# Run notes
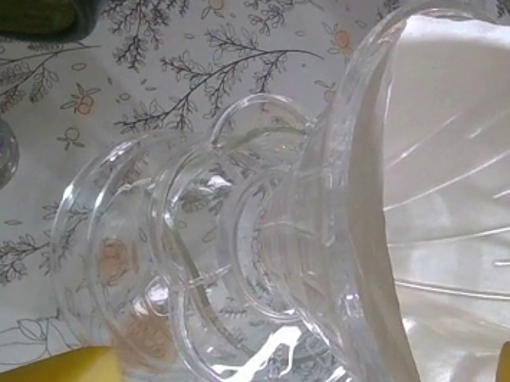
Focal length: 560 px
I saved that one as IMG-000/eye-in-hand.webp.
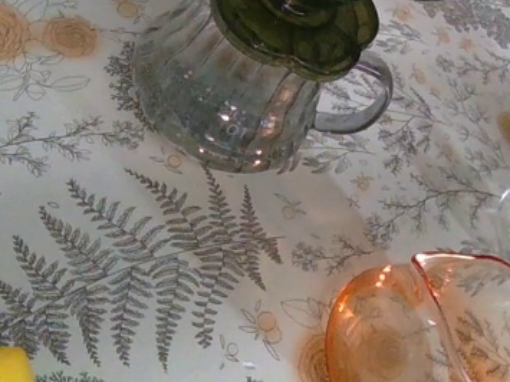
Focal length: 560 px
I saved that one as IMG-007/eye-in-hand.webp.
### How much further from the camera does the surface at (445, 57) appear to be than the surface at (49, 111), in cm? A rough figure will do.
The additional distance from the camera to the surface at (445, 57), beyond the surface at (49, 111), is 18 centimeters.

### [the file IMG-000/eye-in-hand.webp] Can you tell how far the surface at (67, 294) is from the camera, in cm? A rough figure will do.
The z-distance from the camera to the surface at (67, 294) is 24 centimeters.

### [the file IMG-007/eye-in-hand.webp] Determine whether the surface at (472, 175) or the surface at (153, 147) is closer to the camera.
Of the surface at (472, 175) and the surface at (153, 147), nearest the camera position is the surface at (153, 147).

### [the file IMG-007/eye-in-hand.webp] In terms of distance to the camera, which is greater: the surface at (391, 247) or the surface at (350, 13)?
Comparing how far the surface at (391, 247) and the surface at (350, 13) are from the camera, the farther is the surface at (391, 247).

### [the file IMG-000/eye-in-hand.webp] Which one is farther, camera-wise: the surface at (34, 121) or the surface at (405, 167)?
Looking at the surface at (34, 121) and the surface at (405, 167), the one further back is the surface at (34, 121).

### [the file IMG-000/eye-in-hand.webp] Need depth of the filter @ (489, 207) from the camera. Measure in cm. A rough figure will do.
As far as I can tell, the filter @ (489, 207) is 16 centimeters from the camera.

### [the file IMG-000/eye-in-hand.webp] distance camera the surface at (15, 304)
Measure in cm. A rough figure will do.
Seen from the camera, the surface at (15, 304) lies at a depth of 23 centimeters.

